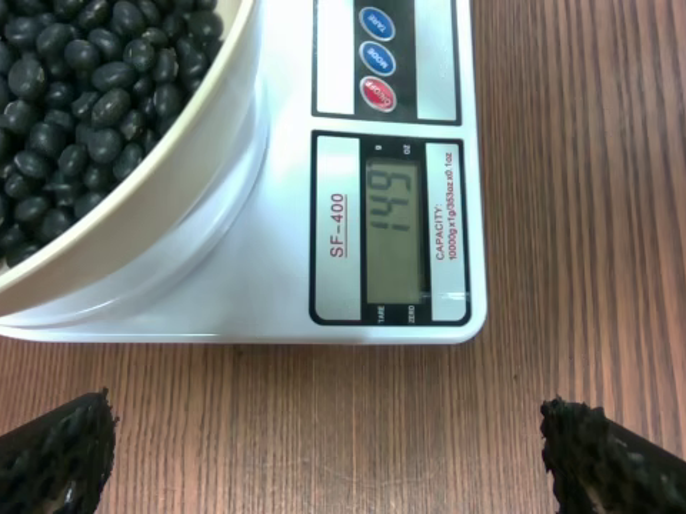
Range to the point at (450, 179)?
Roughly 16.7cm.

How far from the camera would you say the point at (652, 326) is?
Roughly 17.7cm.

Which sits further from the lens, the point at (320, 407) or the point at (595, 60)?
The point at (595, 60).

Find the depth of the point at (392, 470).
Roughly 16.6cm.

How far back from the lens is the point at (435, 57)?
Roughly 17.5cm.

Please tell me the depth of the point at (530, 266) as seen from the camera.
Roughly 18.0cm.

